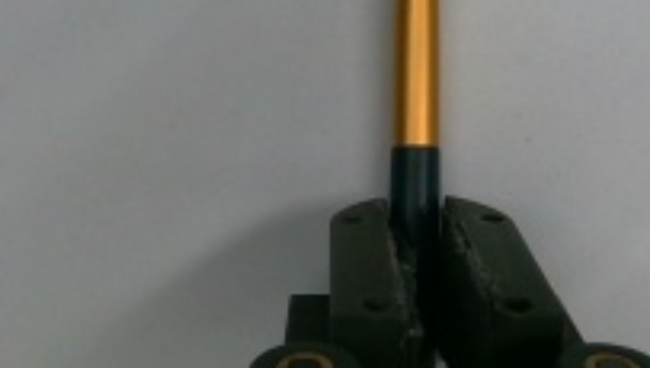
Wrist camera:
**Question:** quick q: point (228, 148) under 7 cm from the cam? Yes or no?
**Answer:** No

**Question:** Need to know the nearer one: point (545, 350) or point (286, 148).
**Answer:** point (545, 350)

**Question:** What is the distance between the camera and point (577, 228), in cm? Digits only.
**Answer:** 10.9

